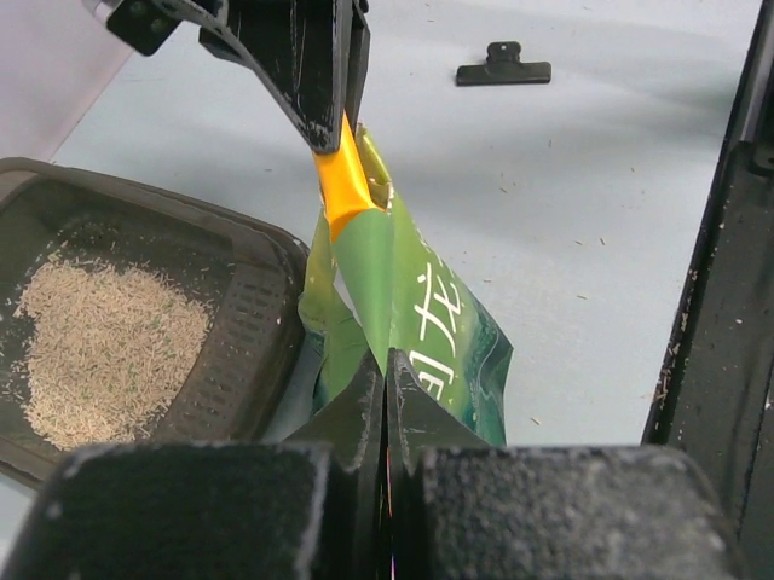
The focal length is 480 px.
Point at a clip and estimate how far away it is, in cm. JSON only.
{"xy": [501, 67], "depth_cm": 51.1}
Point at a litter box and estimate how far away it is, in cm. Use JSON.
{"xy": [248, 352], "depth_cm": 36.3}
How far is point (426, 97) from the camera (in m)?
0.521
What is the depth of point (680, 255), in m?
0.423
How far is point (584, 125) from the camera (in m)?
0.483
